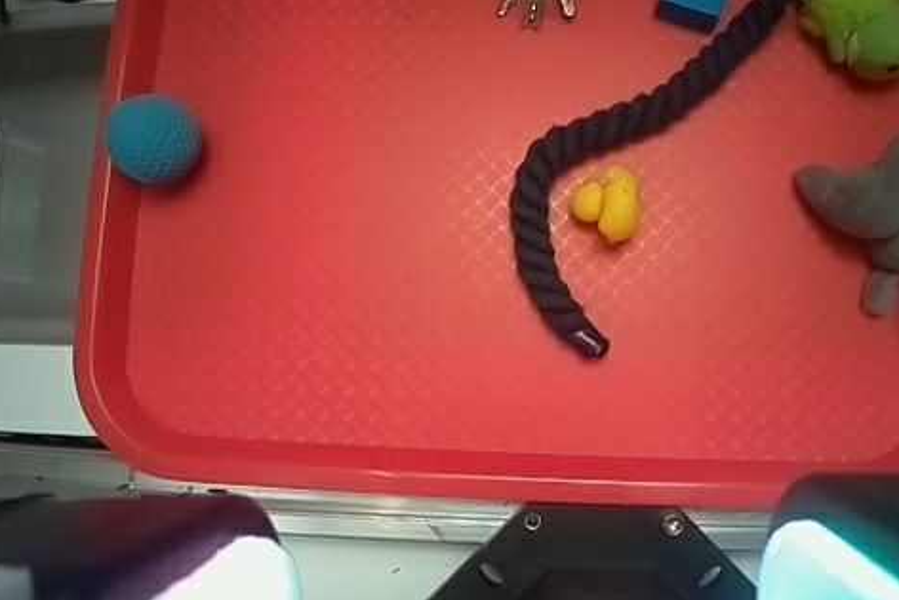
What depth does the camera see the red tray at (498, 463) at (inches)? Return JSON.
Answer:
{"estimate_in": 11.3}
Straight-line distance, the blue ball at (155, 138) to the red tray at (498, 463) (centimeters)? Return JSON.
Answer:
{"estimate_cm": 22.0}
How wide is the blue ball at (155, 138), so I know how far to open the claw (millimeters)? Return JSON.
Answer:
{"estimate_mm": 44}
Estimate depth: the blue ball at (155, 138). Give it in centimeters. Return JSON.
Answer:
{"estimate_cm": 28.6}
